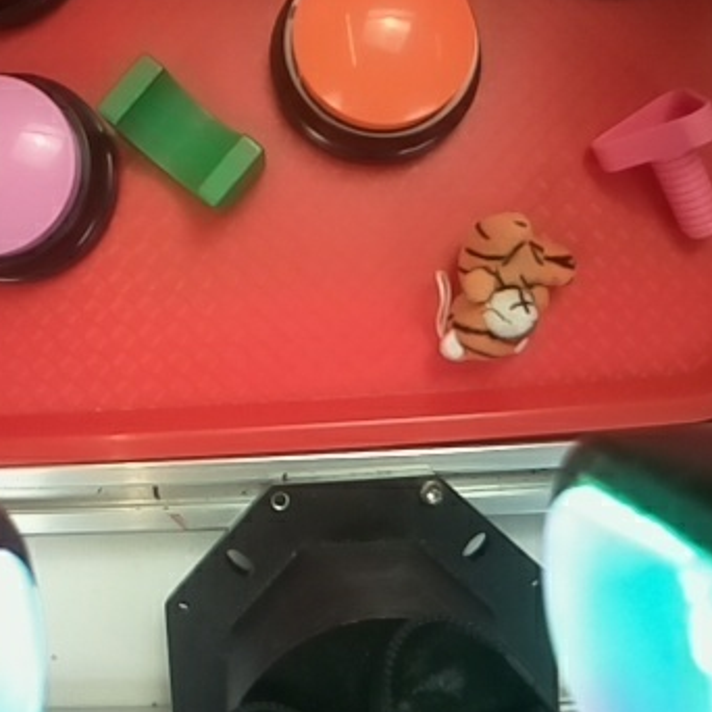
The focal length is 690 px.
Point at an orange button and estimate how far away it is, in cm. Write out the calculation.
Location: (382, 40)
Edges: (284, 39), (477, 39)
Apparent span = 477 − 284 = 193 px
Real span ≈ 7.4 cm
Distance from the camera = focal length × real span ÷ apparent span = 690 × 7.4 ÷ 193 = 26.5 cm
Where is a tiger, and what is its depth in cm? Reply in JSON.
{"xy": [509, 288], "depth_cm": 26.2}
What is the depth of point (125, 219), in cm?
29.1
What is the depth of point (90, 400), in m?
0.287
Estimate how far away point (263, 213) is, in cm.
29.2
